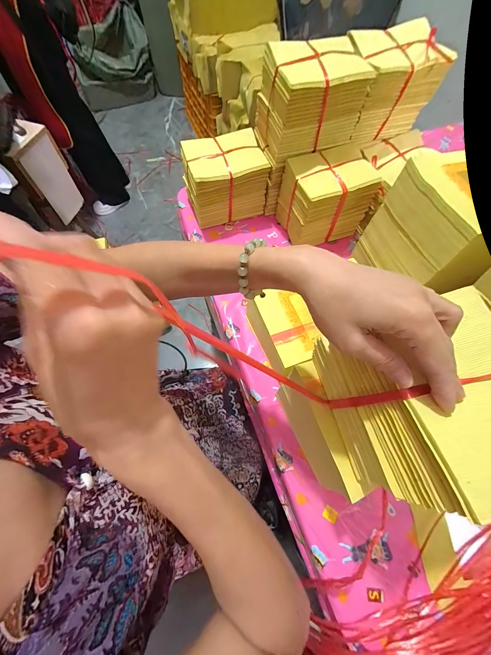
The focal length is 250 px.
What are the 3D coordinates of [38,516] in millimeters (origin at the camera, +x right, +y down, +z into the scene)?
(-123, 112, 151)

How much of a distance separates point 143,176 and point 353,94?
1.685m

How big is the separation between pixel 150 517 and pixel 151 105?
254.9 centimetres

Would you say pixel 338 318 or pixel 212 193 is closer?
pixel 338 318

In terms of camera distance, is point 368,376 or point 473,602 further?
point 473,602

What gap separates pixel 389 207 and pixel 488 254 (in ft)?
0.551

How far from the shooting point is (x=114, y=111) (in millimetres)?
1916

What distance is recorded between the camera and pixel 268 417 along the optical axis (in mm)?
448

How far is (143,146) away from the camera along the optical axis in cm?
191.2

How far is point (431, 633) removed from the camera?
1.082 ft

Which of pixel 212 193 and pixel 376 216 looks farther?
pixel 212 193

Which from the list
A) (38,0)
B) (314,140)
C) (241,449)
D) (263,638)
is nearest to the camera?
(263,638)

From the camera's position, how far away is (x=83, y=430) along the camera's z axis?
13.4 centimetres

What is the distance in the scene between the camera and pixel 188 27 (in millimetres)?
1325

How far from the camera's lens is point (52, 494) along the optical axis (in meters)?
0.168

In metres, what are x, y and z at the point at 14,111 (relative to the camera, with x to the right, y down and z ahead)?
(-0.954, -0.890, 1.049)

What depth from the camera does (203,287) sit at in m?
0.255

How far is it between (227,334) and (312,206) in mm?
299

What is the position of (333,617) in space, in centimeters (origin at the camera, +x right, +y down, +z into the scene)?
(12.3, 40.5, 35.5)

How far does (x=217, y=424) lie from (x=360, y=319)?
1.514ft

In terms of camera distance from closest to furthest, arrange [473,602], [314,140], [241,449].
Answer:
1. [473,602]
2. [314,140]
3. [241,449]

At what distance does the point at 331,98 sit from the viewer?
42.6 cm

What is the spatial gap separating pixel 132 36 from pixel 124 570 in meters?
2.561
